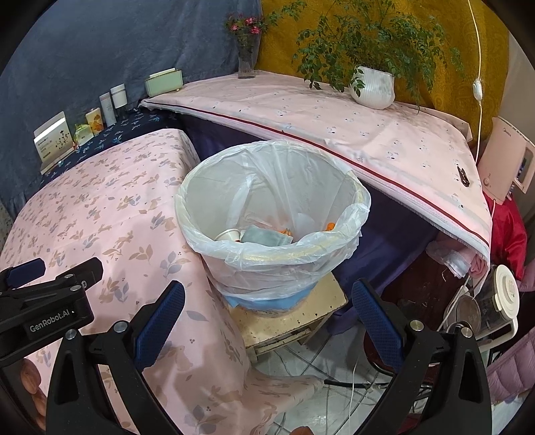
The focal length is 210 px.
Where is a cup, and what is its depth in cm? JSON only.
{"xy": [229, 235], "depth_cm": 30.5}
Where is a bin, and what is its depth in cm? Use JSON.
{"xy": [273, 213], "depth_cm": 44.9}
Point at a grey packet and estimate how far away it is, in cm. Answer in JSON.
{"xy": [266, 236], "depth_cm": 40.3}
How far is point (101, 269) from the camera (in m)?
0.12
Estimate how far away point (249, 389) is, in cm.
17.7
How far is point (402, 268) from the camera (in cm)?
46.2
